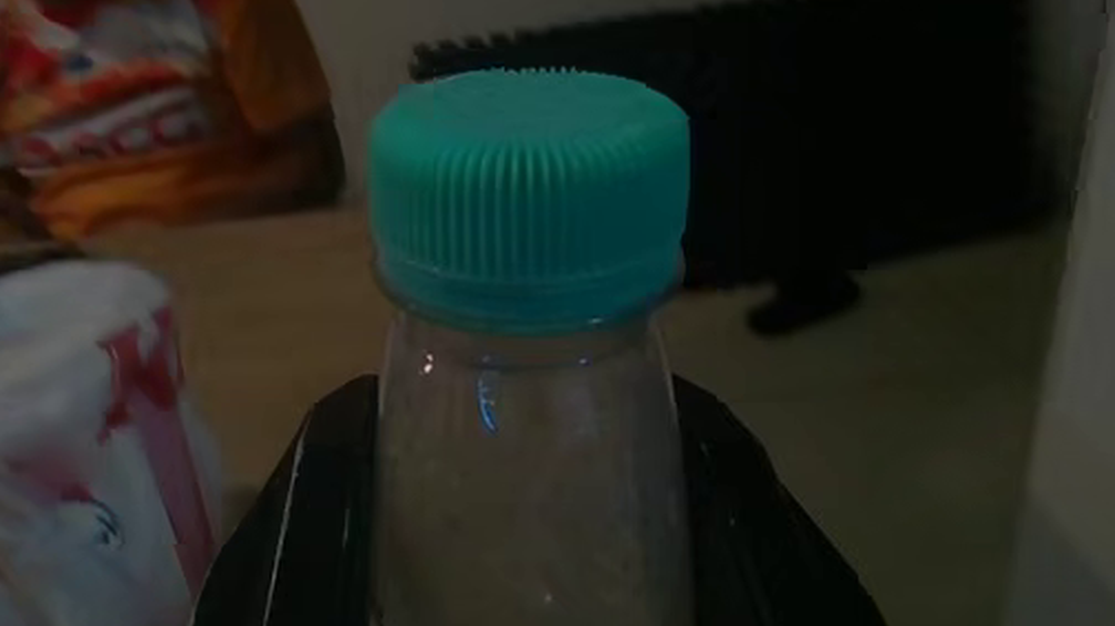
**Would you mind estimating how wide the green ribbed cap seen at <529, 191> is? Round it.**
3 centimeters

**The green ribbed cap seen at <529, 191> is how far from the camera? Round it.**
7 centimeters

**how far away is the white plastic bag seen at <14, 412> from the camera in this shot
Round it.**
26 centimeters

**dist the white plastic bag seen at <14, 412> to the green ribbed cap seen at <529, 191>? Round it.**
24 centimeters

